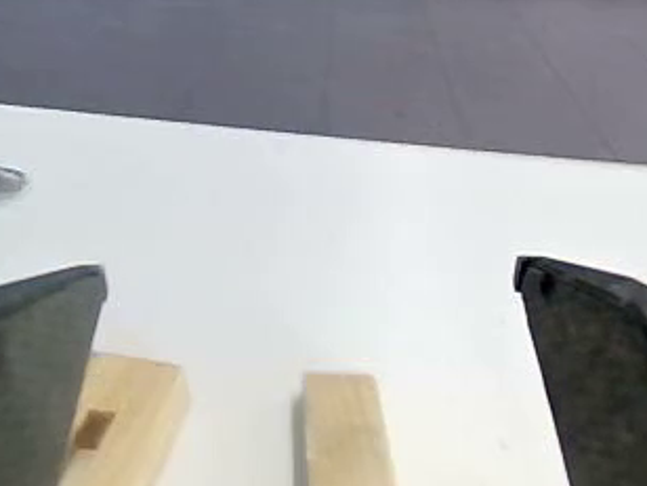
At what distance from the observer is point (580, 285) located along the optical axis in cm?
8.3

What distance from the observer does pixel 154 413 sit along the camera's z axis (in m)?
0.261

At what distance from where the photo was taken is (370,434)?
10.01 inches

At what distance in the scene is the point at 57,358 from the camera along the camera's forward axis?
0.281 feet

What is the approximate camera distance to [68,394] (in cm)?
8.9

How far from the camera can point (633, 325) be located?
70 mm

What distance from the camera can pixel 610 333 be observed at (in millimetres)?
75
